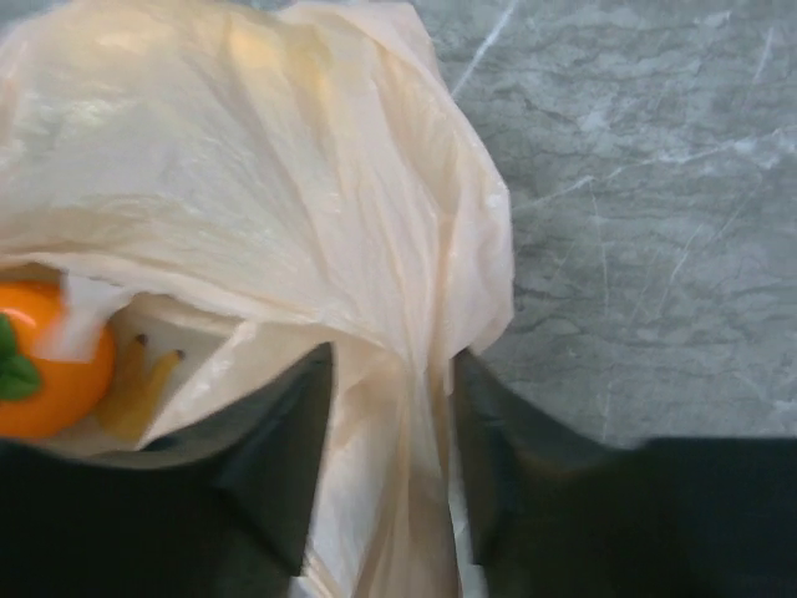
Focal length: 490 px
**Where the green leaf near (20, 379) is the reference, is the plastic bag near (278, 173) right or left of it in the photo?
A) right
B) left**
A) right

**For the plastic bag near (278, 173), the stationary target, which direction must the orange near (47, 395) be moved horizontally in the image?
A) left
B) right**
B) right

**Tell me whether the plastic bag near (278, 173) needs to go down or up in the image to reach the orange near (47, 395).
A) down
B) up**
A) down

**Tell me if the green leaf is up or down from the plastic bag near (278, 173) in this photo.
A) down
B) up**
A) down

